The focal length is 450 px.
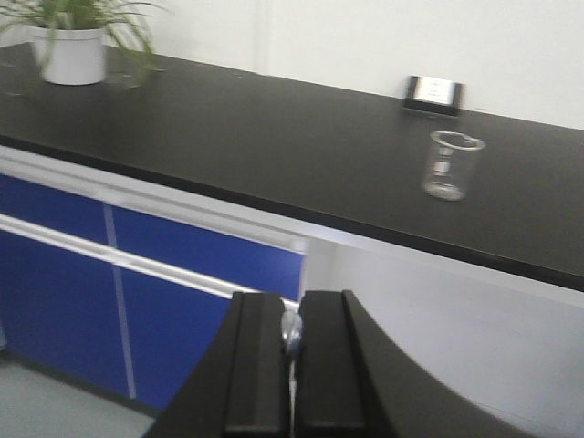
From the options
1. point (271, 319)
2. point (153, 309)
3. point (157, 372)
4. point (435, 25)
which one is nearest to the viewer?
point (271, 319)

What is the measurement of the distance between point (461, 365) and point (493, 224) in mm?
678

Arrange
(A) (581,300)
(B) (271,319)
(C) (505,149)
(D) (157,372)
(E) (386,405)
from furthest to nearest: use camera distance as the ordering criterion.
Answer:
1. (D) (157,372)
2. (C) (505,149)
3. (A) (581,300)
4. (B) (271,319)
5. (E) (386,405)

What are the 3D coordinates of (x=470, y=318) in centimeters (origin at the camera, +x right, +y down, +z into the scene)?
(44.7, 28.6, 113.7)

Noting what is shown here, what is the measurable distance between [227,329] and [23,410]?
4.983ft

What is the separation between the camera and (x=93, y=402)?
1.330 metres

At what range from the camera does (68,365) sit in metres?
1.217

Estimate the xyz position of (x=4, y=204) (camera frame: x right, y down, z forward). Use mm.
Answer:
(-599, 1, 944)

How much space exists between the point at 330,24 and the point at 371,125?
14.64 inches

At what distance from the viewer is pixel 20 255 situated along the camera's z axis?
40.09 inches

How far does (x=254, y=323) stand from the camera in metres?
0.102

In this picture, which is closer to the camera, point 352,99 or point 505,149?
point 505,149

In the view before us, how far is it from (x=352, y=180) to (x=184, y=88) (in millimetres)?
581

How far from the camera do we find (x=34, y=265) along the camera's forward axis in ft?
3.351

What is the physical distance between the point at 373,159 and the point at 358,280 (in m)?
0.438

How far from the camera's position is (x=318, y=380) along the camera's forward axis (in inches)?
3.15

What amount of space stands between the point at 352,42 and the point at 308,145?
1.616 ft

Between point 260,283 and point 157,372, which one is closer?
point 260,283

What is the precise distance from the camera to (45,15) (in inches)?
38.54

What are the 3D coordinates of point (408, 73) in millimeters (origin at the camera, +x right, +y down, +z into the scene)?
(317, -357, 1232)

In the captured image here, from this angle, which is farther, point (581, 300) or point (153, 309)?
point (153, 309)

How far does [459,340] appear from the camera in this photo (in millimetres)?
1177

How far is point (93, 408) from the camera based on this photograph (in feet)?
4.314
